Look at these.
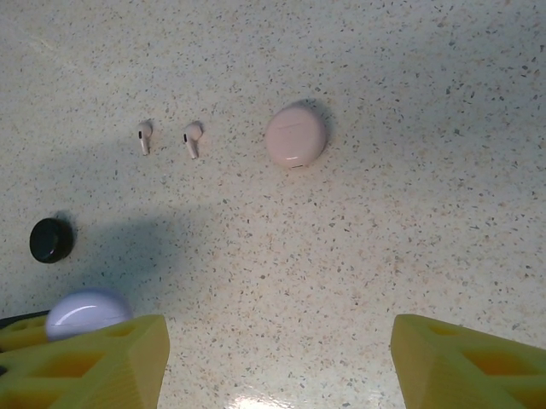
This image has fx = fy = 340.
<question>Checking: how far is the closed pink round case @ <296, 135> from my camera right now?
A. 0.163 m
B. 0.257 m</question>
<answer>B. 0.257 m</answer>
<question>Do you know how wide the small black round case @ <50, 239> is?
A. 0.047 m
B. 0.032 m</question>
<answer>A. 0.047 m</answer>
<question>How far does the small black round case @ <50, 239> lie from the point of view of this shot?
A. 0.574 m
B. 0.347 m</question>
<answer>B. 0.347 m</answer>
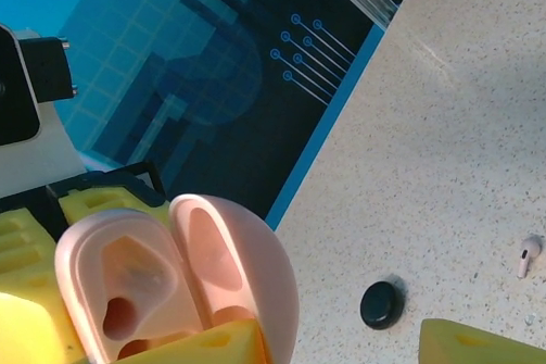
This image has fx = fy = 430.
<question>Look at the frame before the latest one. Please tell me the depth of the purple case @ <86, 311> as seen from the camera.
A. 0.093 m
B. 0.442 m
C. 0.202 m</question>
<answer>C. 0.202 m</answer>
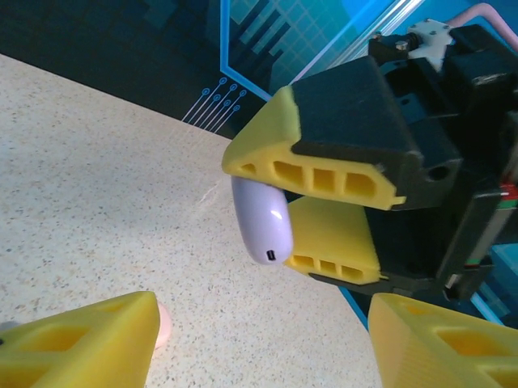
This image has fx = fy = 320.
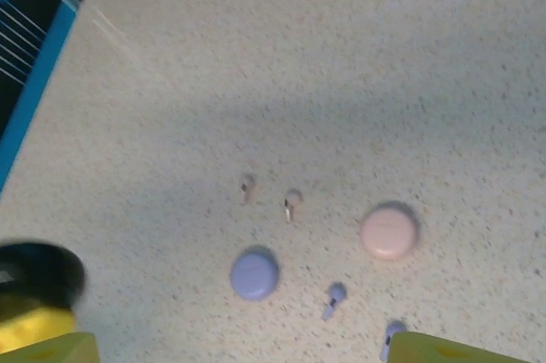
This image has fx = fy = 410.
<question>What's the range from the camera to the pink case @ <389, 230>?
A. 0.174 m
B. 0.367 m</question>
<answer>B. 0.367 m</answer>
